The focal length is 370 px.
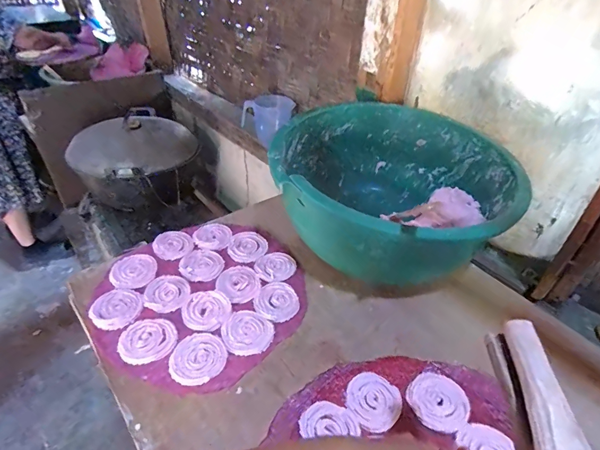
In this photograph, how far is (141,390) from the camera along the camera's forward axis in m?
0.507

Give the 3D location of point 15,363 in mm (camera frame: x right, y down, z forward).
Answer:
(-1166, 567, 1522)

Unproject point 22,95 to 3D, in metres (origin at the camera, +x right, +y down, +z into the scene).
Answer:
(-1.013, -0.474, 1.355)

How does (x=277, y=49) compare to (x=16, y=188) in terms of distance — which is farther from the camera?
(x=16, y=188)

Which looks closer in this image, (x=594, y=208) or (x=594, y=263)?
(x=594, y=208)

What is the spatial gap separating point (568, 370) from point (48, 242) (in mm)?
2149

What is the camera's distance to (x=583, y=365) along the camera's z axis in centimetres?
59.5

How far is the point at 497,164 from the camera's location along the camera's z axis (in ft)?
2.338

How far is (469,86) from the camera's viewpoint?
0.760 meters

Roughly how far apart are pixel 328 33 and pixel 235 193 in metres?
0.747

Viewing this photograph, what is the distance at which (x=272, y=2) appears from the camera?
1.160 m

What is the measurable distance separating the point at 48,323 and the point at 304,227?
4.964 feet

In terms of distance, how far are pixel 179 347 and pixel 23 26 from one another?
1.707 m

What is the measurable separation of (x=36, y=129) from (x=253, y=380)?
1699 mm

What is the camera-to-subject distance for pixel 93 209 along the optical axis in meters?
1.395

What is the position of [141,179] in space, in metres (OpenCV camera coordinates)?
(-0.561, -0.163, 1.316)

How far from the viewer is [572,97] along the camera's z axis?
63.4cm

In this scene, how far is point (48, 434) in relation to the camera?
135.1 cm

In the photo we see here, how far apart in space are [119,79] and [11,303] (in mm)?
1175

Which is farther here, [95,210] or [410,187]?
[95,210]

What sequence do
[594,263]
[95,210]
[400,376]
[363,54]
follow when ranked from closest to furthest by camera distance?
1. [400,376]
2. [594,263]
3. [363,54]
4. [95,210]

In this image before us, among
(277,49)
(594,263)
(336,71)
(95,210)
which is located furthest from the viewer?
(95,210)

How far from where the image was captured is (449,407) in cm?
50.2
